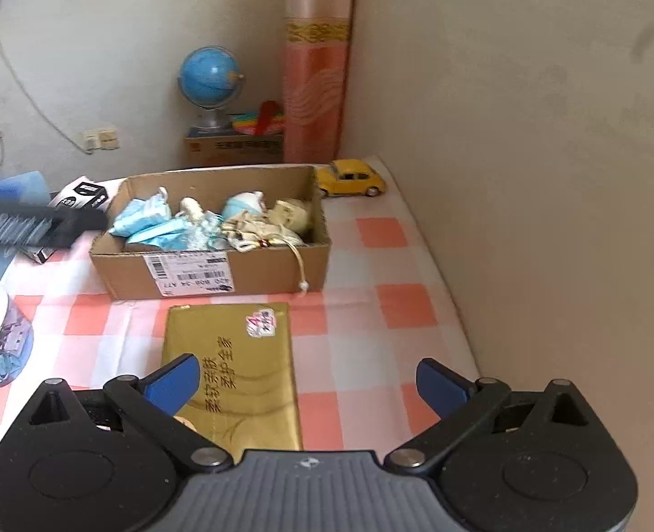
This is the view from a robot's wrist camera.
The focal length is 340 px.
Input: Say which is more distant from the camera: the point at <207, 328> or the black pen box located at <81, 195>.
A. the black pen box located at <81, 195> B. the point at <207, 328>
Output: A
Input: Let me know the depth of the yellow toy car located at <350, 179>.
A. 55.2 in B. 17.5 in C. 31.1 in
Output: B
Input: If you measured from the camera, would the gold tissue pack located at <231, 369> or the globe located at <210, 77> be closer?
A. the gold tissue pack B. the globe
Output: A
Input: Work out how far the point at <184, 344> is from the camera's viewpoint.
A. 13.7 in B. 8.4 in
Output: B
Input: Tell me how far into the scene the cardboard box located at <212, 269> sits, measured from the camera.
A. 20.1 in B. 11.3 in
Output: B
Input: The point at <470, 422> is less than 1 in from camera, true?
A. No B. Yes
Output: A
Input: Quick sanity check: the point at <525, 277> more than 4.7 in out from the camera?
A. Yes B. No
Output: A
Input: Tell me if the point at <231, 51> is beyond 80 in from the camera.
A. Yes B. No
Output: B
